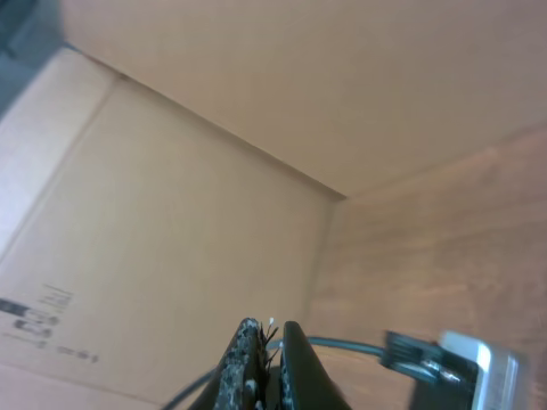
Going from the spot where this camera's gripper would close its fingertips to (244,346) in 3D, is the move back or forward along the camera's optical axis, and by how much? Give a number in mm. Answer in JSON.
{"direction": "back", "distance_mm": 19}

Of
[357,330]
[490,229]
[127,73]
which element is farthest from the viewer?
[127,73]

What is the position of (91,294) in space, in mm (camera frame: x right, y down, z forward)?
(-381, 188, 779)

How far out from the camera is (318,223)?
3.439 ft

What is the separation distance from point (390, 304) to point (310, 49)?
47.7cm

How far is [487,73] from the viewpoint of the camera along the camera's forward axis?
0.51 metres

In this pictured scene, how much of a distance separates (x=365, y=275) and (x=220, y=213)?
0.38m

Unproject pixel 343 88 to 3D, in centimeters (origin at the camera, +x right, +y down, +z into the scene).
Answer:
(12.1, -20.1, 63.3)

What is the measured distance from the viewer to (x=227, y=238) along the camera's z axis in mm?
931

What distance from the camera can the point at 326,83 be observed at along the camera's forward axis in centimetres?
63.5

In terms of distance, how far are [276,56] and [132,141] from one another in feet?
1.44

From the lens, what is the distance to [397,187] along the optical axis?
2.723ft

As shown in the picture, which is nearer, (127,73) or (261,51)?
(261,51)

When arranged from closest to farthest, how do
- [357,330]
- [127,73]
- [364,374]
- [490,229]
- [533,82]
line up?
[533,82], [490,229], [364,374], [357,330], [127,73]

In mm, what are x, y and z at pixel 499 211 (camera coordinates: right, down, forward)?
(351, 10, 563)

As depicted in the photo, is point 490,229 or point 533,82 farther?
point 490,229

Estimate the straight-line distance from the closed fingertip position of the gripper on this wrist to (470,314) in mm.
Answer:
542

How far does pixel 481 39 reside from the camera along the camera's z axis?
18.54 inches

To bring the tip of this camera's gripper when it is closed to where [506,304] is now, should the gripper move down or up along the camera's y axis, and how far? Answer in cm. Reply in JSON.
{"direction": "down", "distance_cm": 10.1}

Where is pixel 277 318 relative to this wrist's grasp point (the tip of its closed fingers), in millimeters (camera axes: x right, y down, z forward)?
(10, 253, 843)

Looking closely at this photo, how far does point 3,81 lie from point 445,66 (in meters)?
2.90

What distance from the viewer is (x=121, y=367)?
30.49 inches

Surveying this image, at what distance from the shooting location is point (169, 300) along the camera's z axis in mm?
843

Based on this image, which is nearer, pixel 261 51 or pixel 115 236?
pixel 261 51

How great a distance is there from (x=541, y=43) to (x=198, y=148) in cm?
72.5

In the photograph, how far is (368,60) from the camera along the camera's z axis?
562 millimetres

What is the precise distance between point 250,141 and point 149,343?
511mm
